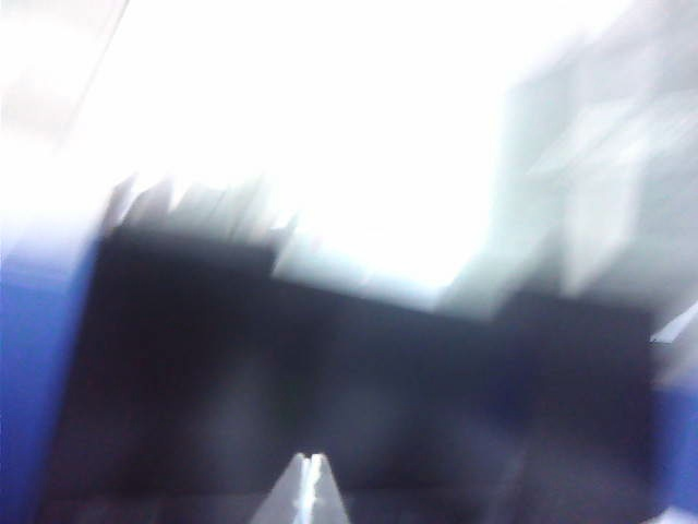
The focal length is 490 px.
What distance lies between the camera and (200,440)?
49.7cm

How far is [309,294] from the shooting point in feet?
1.76

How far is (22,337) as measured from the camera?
505mm

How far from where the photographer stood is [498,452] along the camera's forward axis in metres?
0.72

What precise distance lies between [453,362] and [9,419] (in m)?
0.51

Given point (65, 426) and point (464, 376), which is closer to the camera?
point (65, 426)

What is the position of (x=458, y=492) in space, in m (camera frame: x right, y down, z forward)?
(0.137, 0.314, 0.682)

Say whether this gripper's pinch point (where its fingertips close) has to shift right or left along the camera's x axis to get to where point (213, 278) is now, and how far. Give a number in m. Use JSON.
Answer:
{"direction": "left", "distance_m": 0.131}

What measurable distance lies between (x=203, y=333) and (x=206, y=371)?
40mm

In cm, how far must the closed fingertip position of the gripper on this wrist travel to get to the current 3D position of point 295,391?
46.6

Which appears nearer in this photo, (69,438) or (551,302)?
(69,438)

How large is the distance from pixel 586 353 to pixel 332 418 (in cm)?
42.0

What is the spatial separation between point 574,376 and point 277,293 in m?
0.49

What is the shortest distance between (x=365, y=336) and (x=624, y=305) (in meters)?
0.45

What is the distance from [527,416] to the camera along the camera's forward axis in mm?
731

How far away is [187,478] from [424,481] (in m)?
0.32

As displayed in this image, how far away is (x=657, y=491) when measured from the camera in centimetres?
79.2

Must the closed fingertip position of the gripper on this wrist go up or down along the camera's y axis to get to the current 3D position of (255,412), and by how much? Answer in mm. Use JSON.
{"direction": "down", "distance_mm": 119}

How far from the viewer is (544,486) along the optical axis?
0.75 metres

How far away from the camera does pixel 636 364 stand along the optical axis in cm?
79.1

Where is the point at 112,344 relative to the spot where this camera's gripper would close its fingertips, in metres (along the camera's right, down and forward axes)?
(-0.206, 0.033, 0.342)

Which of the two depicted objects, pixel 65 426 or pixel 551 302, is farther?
pixel 551 302

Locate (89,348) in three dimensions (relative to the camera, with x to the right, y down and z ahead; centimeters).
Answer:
(-23.3, 7.4, 43.2)

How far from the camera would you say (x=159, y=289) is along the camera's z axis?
1.486ft

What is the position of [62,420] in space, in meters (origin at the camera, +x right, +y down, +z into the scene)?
(-0.255, 0.136, 0.429)
